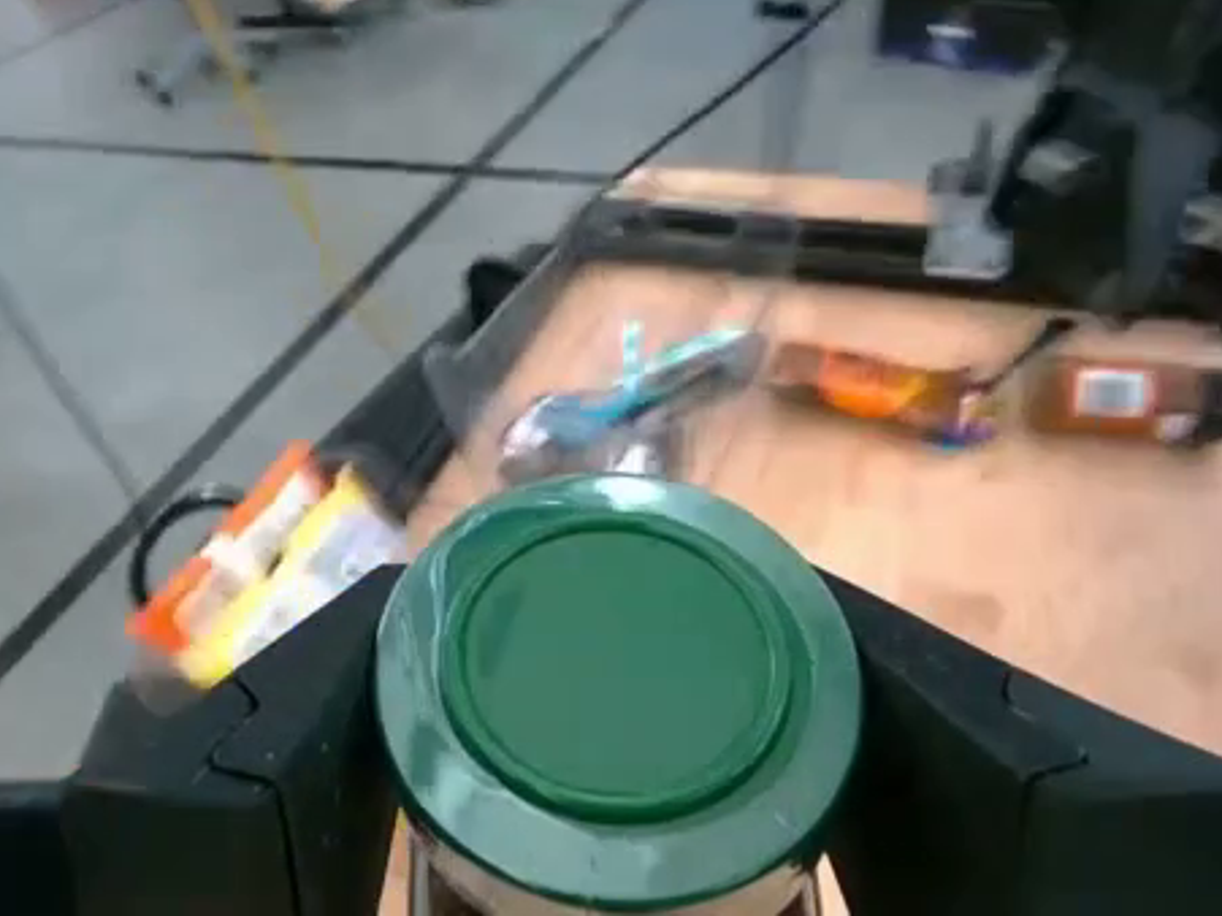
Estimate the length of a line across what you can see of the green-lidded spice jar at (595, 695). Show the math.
True span ≈ 4.4 cm
Edge pixels: (375, 695), (860, 695)
Span in pixels = 860 − 375 = 485 px
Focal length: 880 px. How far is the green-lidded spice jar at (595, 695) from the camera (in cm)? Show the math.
Distance from the camera = focal length × true span ÷ span in pixels = 880 × 4.4 ÷ 485 = 8.0 cm
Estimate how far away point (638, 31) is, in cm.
359.4
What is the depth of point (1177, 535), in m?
0.475
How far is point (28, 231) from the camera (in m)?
3.032
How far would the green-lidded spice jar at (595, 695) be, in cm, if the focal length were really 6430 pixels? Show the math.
Distance from the camera = focal length × true span ÷ span in pixels = 6430 × 4.4 ÷ 485 = 58.3 cm
